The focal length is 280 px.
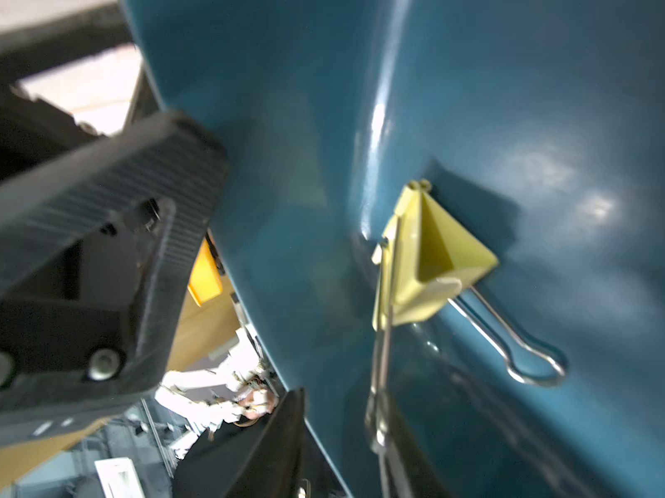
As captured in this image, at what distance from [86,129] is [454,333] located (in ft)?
0.521

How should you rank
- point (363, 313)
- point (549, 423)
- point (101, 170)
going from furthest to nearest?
point (363, 313) > point (549, 423) > point (101, 170)

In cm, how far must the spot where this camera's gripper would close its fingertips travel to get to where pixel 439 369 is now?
4.6

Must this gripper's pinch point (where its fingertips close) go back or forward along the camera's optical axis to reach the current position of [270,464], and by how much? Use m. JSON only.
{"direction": "back", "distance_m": 0.031}

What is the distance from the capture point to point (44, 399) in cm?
6.5

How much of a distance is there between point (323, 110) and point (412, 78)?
0.082 ft

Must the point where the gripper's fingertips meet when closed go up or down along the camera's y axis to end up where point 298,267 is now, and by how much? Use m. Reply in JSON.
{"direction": "up", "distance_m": 0.042}

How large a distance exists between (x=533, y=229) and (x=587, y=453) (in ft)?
0.241

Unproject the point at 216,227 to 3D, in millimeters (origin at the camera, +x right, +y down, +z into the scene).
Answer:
(-37, -6, 89)

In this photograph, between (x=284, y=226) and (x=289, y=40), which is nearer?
(x=289, y=40)

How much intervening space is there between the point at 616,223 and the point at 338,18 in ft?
0.236

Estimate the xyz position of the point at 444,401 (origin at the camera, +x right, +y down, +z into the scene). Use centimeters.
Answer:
(4.5, 5.7, 11.2)

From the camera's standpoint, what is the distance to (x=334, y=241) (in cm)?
11.9

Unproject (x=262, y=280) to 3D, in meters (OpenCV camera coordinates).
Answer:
(-0.027, 0.012, 0.110)

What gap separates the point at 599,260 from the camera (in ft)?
0.197

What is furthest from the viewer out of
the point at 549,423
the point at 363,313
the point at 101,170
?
the point at 363,313

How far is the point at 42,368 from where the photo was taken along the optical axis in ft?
0.205

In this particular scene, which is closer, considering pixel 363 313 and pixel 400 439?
pixel 400 439

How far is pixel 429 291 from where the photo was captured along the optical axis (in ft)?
0.265

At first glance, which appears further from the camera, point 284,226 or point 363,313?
point 363,313

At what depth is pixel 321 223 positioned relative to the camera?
0.368 feet

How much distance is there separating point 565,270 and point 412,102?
57 mm

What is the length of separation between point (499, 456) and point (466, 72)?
120 millimetres

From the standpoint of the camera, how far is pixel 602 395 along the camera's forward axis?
0.074 meters

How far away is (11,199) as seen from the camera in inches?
2.07

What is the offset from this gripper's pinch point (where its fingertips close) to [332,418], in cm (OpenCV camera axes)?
(-0.4, 1.5, 1.9)

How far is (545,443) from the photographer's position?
0.097 metres
